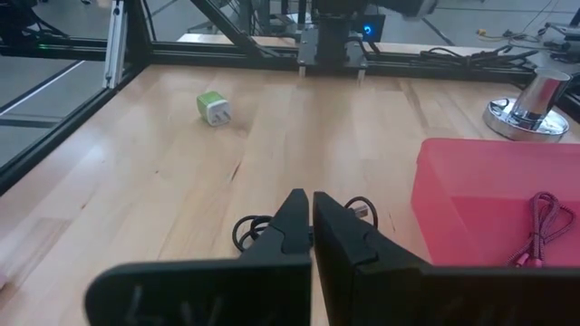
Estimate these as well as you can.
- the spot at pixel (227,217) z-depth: 28.5 cm
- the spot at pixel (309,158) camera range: 35.9 cm
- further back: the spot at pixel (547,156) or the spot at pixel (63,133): the spot at pixel (63,133)
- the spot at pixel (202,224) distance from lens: 27.8 cm
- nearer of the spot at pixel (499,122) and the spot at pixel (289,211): the spot at pixel (289,211)
